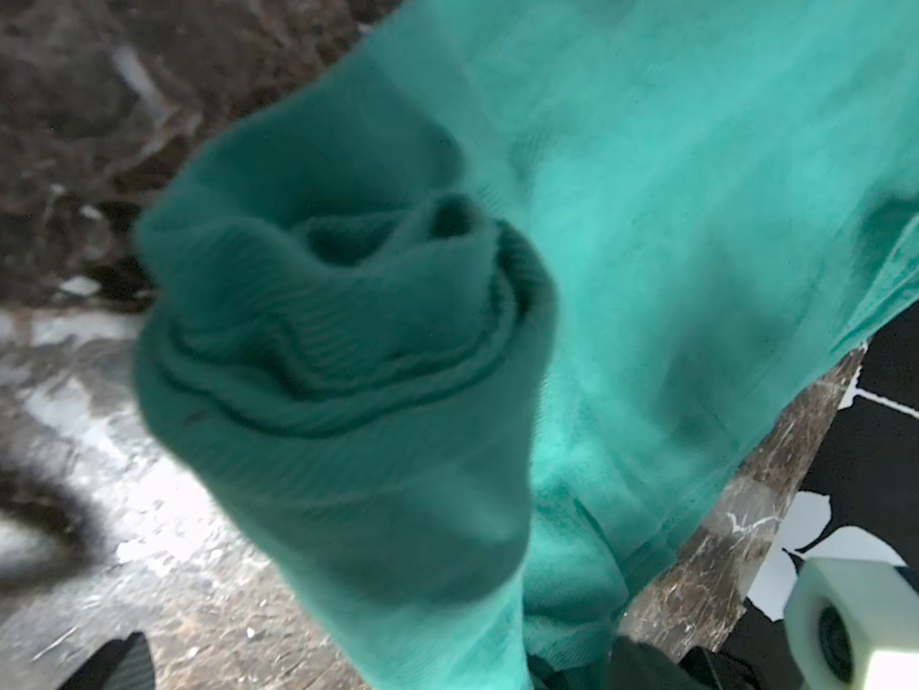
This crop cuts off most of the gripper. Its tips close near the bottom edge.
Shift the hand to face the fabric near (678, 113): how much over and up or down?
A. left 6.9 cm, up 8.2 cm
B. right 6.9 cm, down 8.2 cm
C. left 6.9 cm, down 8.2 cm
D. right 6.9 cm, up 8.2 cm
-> D
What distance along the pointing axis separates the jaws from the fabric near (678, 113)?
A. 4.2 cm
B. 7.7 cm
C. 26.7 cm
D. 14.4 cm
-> B
